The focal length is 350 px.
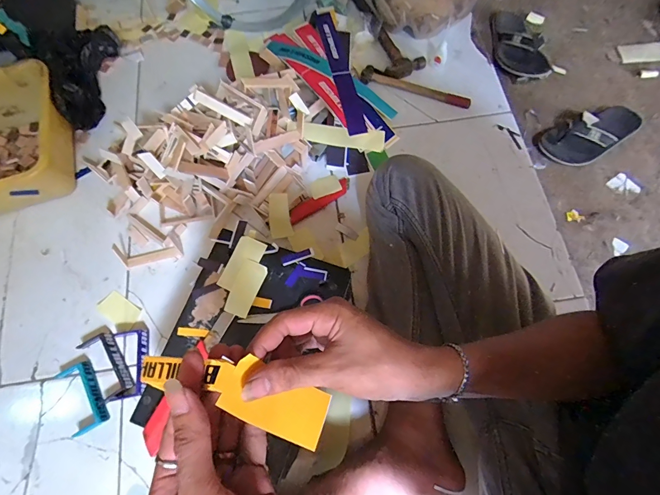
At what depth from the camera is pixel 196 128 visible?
0.606m

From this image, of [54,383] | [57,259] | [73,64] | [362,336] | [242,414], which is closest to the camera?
[242,414]

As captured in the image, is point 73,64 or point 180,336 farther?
point 73,64

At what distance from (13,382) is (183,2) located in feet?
2.745

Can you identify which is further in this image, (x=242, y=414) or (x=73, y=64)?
(x=73, y=64)

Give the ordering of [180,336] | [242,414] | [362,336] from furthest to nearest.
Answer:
[180,336] > [362,336] > [242,414]

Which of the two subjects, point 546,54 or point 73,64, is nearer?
point 73,64

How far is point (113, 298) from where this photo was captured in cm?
61.8

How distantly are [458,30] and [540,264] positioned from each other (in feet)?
1.662

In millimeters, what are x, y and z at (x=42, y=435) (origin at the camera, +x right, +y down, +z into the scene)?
(-462, 301, 562)

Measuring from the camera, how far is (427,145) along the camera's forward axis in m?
0.712

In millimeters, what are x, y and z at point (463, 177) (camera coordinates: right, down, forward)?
(266, -140, 696)

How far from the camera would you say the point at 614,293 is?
1.019 ft

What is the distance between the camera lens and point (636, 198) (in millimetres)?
804

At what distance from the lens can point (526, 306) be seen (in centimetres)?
46.3

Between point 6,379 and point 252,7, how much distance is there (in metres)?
0.898

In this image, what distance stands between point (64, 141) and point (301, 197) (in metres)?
0.475

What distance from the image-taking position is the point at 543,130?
2.825 ft

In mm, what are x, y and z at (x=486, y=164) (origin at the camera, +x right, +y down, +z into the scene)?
(314, -167, 701)

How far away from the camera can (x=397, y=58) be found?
2.499ft

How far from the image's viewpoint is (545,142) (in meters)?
0.833

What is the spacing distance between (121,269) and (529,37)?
3.595 ft

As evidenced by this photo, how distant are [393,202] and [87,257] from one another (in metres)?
0.566
